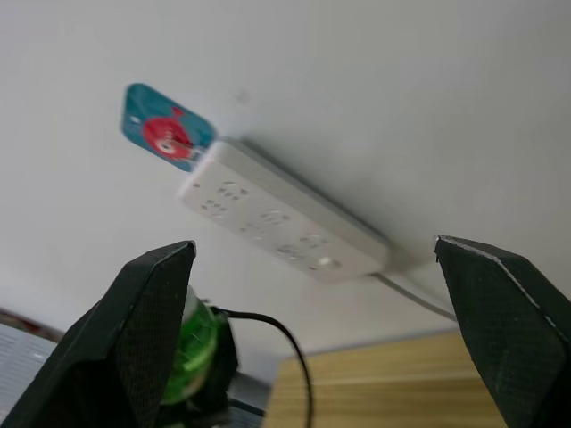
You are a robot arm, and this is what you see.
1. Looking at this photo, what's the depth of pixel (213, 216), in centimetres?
31.2 cm.
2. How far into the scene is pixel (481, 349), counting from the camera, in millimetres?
82 mm.
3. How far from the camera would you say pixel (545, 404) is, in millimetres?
62 mm.
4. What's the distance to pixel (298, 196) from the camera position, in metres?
0.287 m.
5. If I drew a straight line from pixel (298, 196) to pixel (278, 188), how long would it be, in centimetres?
1.8 cm.
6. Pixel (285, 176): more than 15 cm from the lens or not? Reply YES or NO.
YES.
